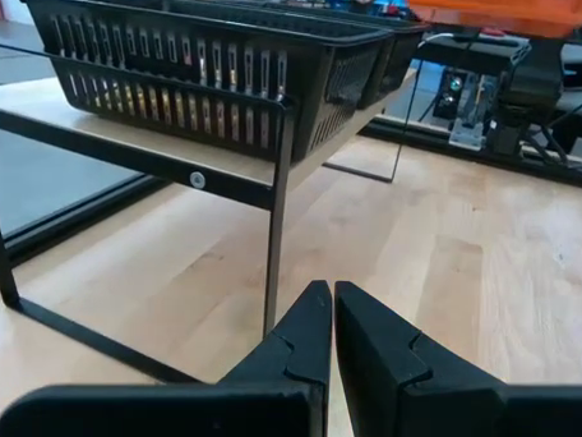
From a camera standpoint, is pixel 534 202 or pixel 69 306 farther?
pixel 534 202

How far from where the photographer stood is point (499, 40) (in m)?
1.017

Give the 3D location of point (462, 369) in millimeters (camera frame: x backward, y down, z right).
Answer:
(-62, 23, 26)

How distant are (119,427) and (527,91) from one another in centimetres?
70.2

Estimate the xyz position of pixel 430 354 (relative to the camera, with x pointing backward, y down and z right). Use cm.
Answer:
(-6.7, 2.2, 2.3)

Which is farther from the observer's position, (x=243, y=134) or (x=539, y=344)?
(x=539, y=344)

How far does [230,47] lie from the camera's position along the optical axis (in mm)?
156

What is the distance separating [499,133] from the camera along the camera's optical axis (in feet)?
2.169

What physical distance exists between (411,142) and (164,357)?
1.927 ft

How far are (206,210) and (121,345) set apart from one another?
0.650 feet

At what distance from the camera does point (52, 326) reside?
28.6 centimetres

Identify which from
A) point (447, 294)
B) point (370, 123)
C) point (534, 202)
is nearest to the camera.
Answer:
point (447, 294)

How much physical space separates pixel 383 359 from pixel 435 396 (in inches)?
0.67

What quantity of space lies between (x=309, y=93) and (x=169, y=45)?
2.42 inches

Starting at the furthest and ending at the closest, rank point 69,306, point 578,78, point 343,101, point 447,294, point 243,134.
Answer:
point 578,78
point 447,294
point 69,306
point 343,101
point 243,134

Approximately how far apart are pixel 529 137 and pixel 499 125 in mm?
50

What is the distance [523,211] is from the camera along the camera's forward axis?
0.535 metres

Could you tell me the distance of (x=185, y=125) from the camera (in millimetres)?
189

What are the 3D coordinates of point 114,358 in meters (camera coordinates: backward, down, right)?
(-0.271, 0.092, -0.117)

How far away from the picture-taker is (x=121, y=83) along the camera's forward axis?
18.8cm

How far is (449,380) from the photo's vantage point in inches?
2.33

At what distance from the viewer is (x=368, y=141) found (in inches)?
28.25

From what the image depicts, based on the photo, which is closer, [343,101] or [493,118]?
[343,101]
